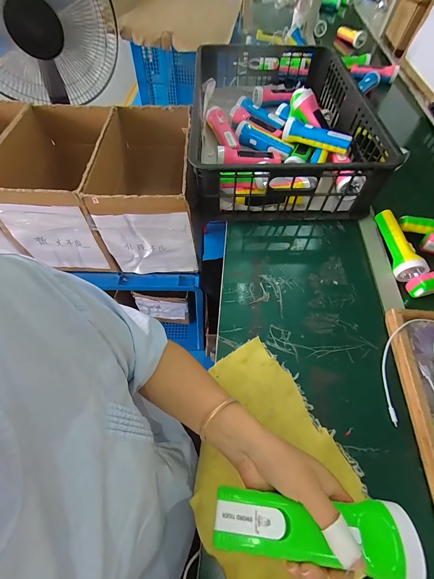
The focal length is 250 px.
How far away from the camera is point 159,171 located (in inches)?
32.01

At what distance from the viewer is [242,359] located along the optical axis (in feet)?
1.35

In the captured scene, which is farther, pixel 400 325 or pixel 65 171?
pixel 65 171

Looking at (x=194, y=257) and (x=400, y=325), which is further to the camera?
(x=194, y=257)

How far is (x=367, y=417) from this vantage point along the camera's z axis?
372 mm

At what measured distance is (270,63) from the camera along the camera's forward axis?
33.76 inches

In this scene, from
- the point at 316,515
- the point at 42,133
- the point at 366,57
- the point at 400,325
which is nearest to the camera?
the point at 316,515

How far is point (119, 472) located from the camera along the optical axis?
0.22m

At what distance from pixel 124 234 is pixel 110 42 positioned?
1.862ft

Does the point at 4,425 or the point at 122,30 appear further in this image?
the point at 122,30

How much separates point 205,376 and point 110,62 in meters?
0.93

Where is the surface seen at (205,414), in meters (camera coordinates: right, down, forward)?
(-0.013, 0.143, 0.290)

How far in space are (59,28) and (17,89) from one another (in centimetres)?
19.5

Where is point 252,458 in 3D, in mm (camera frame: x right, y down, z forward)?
(35, 164, 247)

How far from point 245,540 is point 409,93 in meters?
1.34

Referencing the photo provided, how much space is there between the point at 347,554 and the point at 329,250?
0.47 m

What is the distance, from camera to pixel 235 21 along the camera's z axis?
105.9cm

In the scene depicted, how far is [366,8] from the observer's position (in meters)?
1.53

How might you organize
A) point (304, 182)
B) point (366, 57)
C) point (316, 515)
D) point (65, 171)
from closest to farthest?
point (316, 515) < point (304, 182) < point (65, 171) < point (366, 57)

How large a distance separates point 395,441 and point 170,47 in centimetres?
146.6

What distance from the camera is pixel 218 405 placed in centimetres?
29.0

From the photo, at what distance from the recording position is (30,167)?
793 millimetres

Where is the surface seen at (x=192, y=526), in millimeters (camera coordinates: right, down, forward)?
(-36, 345, 370)
